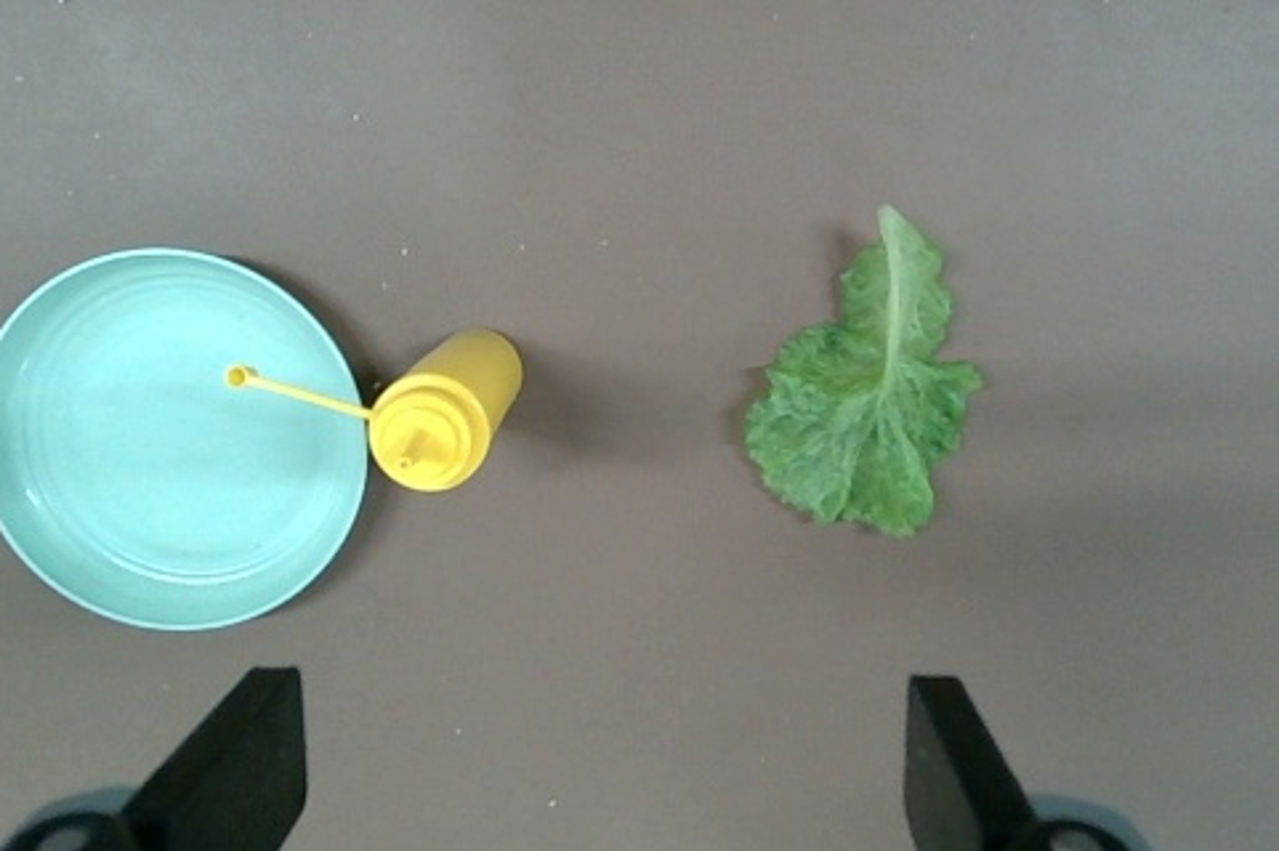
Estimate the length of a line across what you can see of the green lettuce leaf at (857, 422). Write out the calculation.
True size ≈ 15.7 cm
Endpoints: (816, 518), (935, 245)
Size in pixels = √((935 - 816)² + (518 - 245)²) = 298 px
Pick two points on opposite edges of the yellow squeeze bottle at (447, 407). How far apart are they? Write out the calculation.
True size ≈ 4.4 cm
Endpoints: (395, 381), (495, 431)
Size in pixels = √((495 - 395)² + (431 - 381)²) = 112 px
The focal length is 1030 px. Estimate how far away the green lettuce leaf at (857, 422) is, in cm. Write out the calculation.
Depth = focal length × true size / size in pixels = 1030 × 15.7 / 298 = 54.3 cm
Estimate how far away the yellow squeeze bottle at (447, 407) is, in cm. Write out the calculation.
Depth = focal length × true size / size in pixels = 1030 × 4.4 / 112 = 40.5 cm
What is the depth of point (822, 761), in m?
0.579
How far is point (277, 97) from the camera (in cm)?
52.2
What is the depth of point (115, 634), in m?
0.555
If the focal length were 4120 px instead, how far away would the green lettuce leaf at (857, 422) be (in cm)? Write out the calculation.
Depth = focal length × true size / size in pixels = 4120 × 15.7 / 298 = 217.1 cm
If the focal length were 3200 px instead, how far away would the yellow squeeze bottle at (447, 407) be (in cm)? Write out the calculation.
Depth = focal length × true size / size in pixels = 3200 × 4.4 / 112 = 125.7 cm
